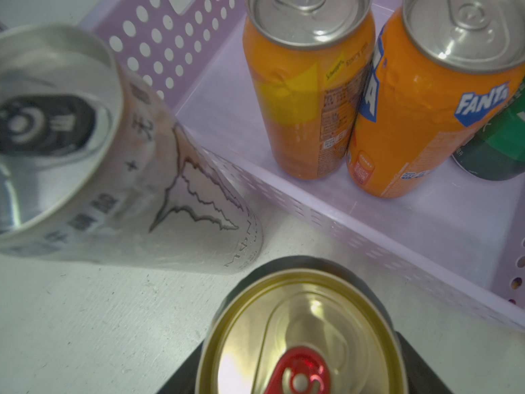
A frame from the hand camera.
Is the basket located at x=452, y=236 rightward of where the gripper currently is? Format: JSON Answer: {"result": true}
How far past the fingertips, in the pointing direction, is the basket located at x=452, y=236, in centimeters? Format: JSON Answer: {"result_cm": 9.4}
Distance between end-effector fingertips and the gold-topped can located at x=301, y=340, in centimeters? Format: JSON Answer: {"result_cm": 3.3}
